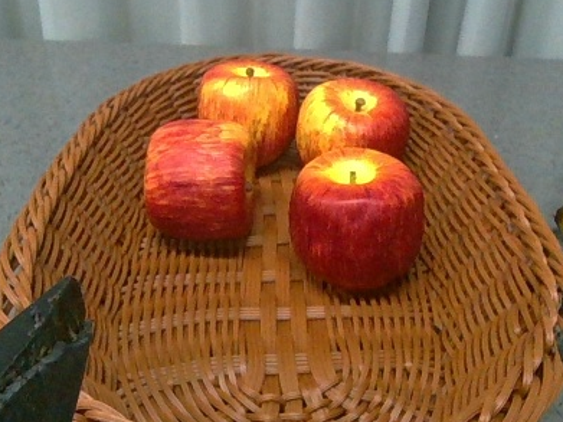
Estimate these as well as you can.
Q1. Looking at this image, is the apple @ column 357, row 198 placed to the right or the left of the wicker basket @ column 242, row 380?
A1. right

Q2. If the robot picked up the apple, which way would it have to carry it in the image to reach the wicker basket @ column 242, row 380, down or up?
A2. down

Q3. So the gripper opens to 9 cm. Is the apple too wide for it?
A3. no

